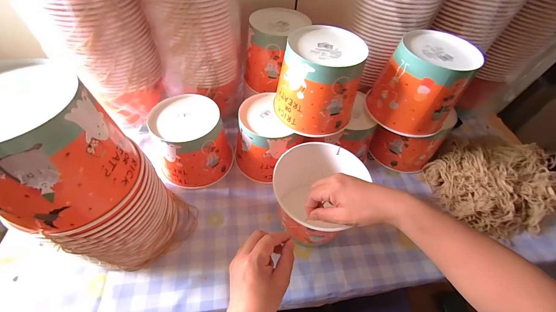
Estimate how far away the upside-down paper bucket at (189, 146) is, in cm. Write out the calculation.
Edge pixels: (176, 95), (205, 186)
Real size ≈ 20.1 cm
Apparent size = √((205 - 176)² + (186 - 95)²) = 96 px
Focal length ≈ 240 px
Distance = focal length × real size / apparent size = 240 × 20.1 / 96 = 50.2 cm
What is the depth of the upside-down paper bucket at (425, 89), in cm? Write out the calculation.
Edge pixels: (453, 35), (389, 130)
Real size ≈ 21.4 cm
Apparent size = √((453 - 389)² + (130 - 35)²) = 115 px
Distance = focal length × real size / apparent size = 240 × 21.4 / 115 = 44.7 cm
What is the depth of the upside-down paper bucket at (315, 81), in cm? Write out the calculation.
Edge pixels: (332, 26), (308, 136)
Real size ≈ 20.5 cm
Apparent size = √((332 - 308)² + (136 - 26)²) = 113 px
Distance = focal length × real size / apparent size = 240 × 20.5 / 113 = 43.5 cm
